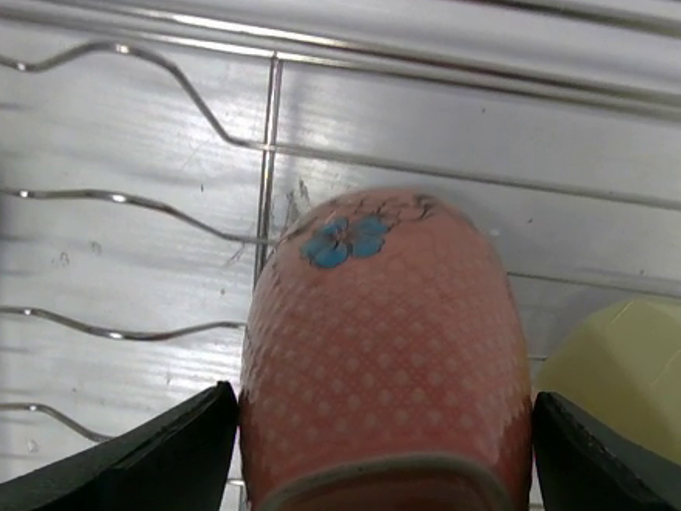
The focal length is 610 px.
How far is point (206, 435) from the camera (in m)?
0.130
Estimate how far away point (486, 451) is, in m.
0.111
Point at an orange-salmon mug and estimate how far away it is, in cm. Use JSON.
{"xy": [379, 420], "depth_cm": 11.0}
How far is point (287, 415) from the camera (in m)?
0.117
